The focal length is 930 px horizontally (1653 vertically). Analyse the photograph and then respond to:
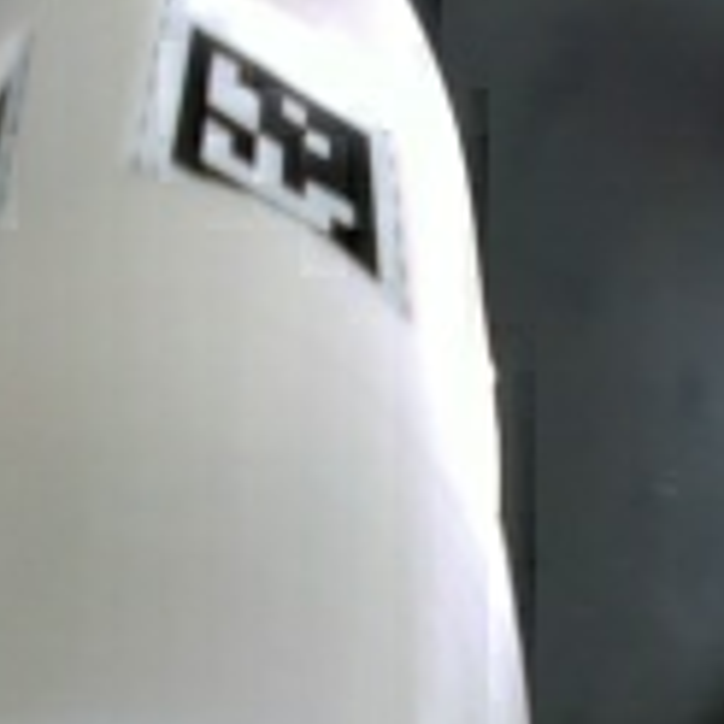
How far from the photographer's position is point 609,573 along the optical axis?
9.20 inches

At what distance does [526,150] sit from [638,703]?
95 millimetres

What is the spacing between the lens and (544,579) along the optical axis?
0.760 feet

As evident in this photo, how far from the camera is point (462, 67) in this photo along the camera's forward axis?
0.659 ft

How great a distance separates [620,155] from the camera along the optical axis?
209 millimetres

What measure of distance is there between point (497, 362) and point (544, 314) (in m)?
0.01

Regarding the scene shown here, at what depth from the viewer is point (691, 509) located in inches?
9.15

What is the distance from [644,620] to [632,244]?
6.0 cm

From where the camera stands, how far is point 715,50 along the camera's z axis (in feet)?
0.68

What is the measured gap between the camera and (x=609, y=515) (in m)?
0.23

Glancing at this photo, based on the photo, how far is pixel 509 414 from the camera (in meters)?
0.22

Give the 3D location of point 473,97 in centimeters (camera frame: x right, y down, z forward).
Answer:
(2.4, -3.3, 20.3)

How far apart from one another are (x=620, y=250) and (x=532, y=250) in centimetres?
2.2

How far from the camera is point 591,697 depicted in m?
0.24

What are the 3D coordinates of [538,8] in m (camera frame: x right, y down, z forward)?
(0.038, -0.043, 0.200)

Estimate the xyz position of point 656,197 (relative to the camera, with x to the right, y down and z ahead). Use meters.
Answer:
(0.069, -0.022, 0.212)
